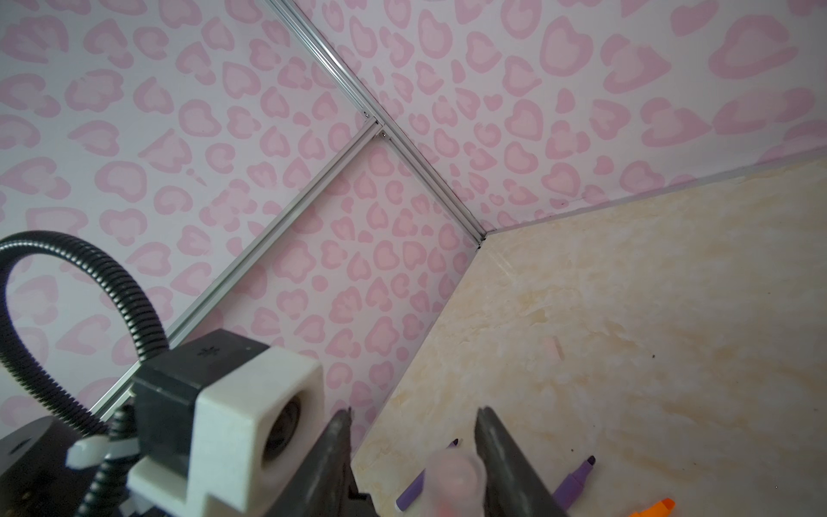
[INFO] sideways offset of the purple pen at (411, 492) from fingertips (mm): right by 4
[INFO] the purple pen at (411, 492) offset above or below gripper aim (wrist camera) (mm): down by 362
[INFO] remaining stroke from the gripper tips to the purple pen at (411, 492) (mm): 160
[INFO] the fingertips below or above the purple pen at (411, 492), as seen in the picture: above
